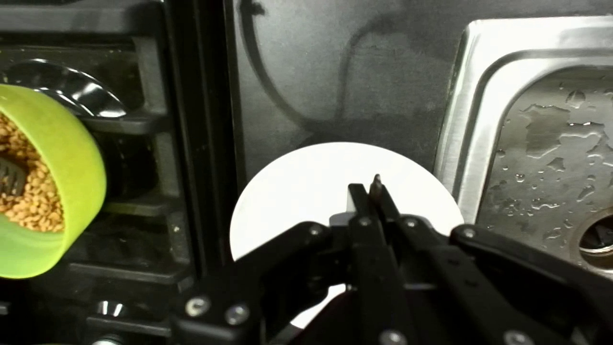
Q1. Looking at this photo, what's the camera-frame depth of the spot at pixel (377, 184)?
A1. 16.4 cm from the camera.

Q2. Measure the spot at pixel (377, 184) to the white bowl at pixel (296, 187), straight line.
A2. They're about 11.2 cm apart.

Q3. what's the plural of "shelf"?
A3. It's "shelves"

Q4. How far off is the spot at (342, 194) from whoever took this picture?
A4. It's about 27.5 cm away.

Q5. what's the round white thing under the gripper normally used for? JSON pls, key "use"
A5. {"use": "serving food"}

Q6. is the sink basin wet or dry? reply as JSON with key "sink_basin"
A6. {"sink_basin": "wet"}

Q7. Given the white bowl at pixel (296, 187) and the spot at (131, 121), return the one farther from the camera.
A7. The more distant is the white bowl at pixel (296, 187).

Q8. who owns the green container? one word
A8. Unknown

